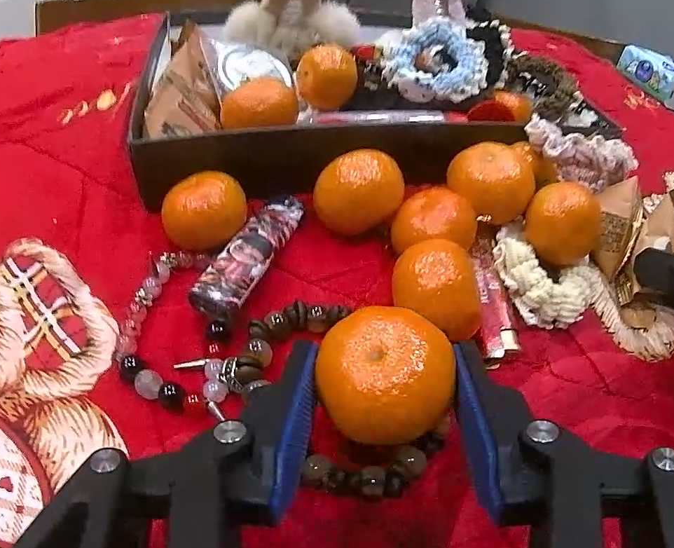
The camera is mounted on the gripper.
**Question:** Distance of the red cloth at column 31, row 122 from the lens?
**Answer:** approx. 23.3 cm

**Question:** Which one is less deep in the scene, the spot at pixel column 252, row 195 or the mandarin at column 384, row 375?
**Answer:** the mandarin at column 384, row 375

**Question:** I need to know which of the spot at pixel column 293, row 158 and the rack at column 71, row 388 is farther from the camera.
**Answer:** not in view

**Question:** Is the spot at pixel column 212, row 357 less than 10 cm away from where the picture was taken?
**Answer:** no

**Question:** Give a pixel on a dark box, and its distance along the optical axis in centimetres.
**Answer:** column 269, row 156, 18.9 cm

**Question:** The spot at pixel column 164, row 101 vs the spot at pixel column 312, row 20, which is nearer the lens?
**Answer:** the spot at pixel column 164, row 101

